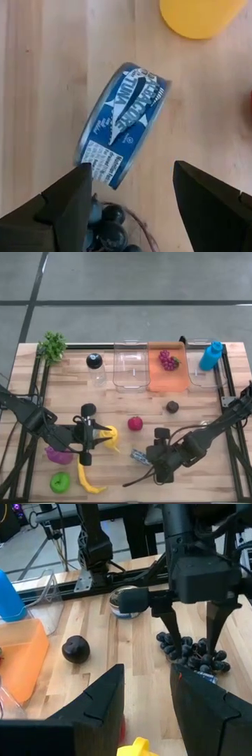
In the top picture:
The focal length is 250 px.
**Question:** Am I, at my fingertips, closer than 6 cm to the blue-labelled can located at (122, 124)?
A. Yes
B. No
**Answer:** A. Yes

